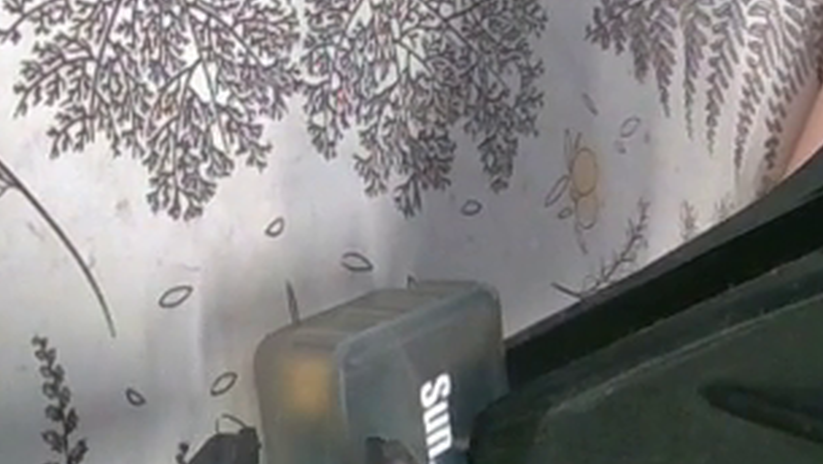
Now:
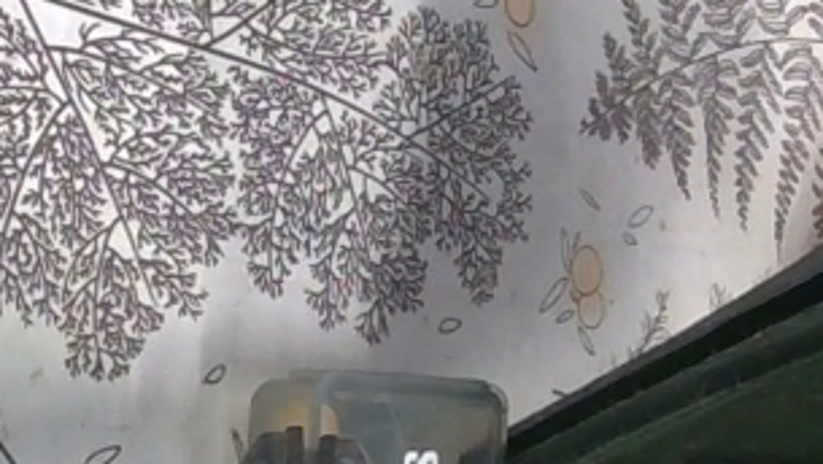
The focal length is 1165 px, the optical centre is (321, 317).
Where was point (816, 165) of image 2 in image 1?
[769, 101]
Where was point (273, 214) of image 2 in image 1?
[330, 77]
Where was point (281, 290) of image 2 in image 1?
[334, 152]
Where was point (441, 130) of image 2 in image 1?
[472, 17]
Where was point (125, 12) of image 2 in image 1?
out of view
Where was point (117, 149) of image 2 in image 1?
out of view
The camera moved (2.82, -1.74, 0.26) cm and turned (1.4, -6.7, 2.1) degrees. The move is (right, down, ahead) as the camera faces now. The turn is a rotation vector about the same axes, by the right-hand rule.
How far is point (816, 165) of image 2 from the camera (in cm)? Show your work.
Match in image 1: (769, 101)
Lens distortion: small
With the camera's turn undone = (769, 101) rotated by (-1.4, 6.7, -2.1) degrees = (923, 100)
Shift in x = 923 - 816 = 107 px
Pixels from centre = 923 - 321 = 602 px
Depth = (focal length * move right - pixels from centre * move ahead) / shift = (1165 * 2.82 - 602 * 0.26) / 107 = (3285.3 - 156.52) / 107 = 3128.78 / 107 = 29.2 cm
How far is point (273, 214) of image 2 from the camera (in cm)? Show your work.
Match in image 1: (330, 77)
Lens distortion: small
With the camera's turn undone = (330, 77) rotated by (-1.4, 6.7, -2.1) degrees = (458, 102)
Shift in x = 458 - 273 = 185 px
Pixels from centre = 458 - 321 = 137 px
Depth = (focal length * move right - pixels from centre * move ahead) / shift = (1165 * 2.82 - 137 * 0.26) / 185 = (3285.3 - 35.62) / 185 = 3249.68 / 185 = 17.6 cm
